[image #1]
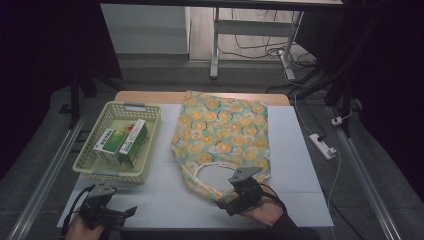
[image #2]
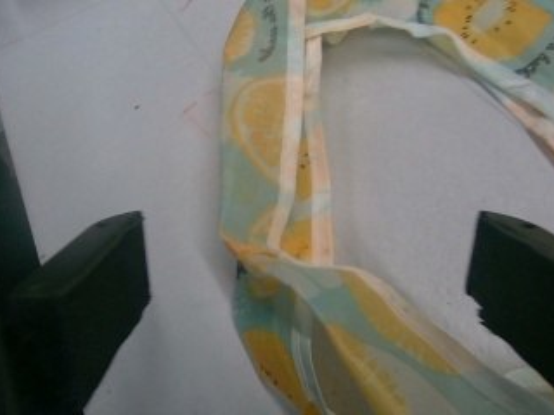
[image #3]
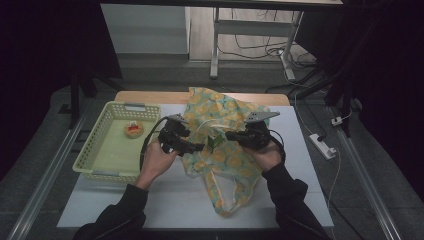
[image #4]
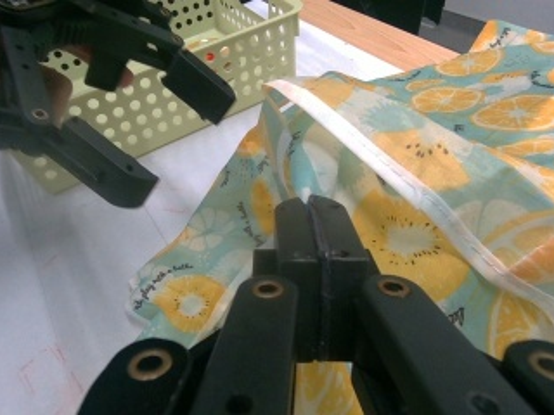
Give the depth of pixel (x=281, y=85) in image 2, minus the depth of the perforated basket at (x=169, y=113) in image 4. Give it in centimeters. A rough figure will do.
-19
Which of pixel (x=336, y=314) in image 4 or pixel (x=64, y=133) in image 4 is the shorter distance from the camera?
pixel (x=336, y=314) in image 4
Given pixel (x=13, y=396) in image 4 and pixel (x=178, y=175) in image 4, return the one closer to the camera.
pixel (x=13, y=396) in image 4
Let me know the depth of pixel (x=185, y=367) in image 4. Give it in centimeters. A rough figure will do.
6
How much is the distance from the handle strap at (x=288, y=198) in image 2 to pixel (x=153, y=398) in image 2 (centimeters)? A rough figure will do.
8
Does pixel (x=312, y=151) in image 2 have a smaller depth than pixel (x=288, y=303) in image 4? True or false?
False.
